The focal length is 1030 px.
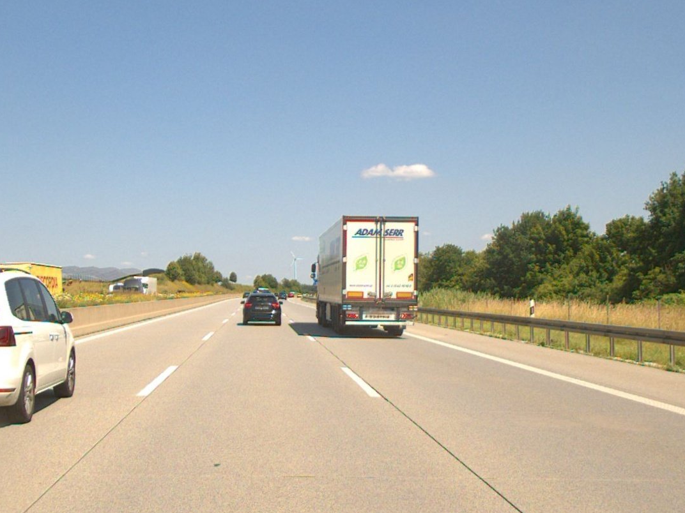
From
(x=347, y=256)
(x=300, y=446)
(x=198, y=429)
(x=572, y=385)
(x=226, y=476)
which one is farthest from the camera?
(x=347, y=256)

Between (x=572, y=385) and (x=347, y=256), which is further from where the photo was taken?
(x=347, y=256)

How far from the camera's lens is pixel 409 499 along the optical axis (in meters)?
7.61

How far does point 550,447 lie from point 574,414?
3.03 m

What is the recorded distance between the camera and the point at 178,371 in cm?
1919

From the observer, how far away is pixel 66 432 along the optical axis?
35.1ft

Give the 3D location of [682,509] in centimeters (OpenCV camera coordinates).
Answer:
(242, 173, 748)

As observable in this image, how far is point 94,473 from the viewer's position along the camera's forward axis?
27.4 feet

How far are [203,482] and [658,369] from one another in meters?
15.4

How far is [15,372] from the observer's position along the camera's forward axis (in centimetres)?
1084

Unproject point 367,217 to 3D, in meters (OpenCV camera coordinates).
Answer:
(0.81, -1.25, 34.56)

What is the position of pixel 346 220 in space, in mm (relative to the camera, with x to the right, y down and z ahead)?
(136, -1131, 34043)

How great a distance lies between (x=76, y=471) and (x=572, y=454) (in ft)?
15.1

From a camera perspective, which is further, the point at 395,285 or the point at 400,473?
the point at 395,285

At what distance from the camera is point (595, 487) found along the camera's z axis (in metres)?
8.26

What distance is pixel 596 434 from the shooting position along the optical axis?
11.4 meters

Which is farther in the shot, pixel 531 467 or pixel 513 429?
pixel 513 429

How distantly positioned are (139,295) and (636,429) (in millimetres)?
44576

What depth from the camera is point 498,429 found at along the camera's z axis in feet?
38.2

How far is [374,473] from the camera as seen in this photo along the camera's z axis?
8.73m

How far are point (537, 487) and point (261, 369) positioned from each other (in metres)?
12.2

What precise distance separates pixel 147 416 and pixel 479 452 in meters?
4.25

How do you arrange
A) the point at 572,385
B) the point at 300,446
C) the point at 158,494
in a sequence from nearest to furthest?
the point at 158,494 < the point at 300,446 < the point at 572,385
